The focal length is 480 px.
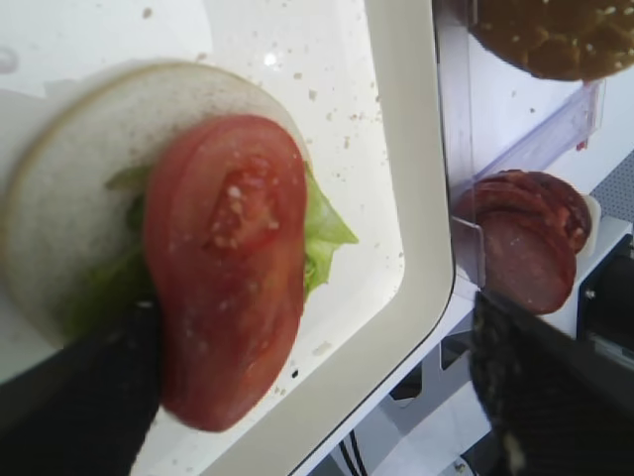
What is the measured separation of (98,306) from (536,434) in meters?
0.110

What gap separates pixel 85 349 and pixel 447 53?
153 mm

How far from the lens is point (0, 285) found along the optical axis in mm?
128

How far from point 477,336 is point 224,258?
0.063 m

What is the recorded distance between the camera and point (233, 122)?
123 mm

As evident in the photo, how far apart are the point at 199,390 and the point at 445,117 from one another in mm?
136

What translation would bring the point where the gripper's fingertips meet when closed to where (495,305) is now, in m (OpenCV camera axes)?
(0.038, -0.008, -0.015)

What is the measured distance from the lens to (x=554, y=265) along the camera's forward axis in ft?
0.699

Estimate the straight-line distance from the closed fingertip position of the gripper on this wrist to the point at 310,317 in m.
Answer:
0.097

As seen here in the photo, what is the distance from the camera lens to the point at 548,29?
161mm

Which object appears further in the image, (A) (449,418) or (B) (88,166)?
(A) (449,418)

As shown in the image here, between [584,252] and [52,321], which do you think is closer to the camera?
[52,321]

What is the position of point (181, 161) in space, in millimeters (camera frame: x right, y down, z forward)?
(-32, -13, 115)

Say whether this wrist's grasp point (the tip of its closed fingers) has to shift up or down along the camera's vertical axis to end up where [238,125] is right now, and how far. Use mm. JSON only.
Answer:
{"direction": "up", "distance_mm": 51}

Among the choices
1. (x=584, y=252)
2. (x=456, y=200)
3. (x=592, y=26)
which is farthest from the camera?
(x=584, y=252)

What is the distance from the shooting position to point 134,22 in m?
0.129

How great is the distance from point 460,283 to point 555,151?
0.127 metres

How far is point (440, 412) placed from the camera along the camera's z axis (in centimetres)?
44.7

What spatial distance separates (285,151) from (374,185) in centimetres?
8.9

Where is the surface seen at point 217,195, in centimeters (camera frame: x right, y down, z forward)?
(-2.4, -0.5, 11.4)

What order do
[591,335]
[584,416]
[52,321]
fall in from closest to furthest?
[584,416] < [52,321] < [591,335]

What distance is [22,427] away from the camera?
6.5cm

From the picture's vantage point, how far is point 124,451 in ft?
0.319

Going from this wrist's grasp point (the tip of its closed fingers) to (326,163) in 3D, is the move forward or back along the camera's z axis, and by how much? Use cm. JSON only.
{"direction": "forward", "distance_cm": 7.0}

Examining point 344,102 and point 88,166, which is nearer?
point 88,166

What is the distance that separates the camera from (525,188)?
226mm

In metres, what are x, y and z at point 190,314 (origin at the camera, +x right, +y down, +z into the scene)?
(-0.030, 0.023, 0.113)
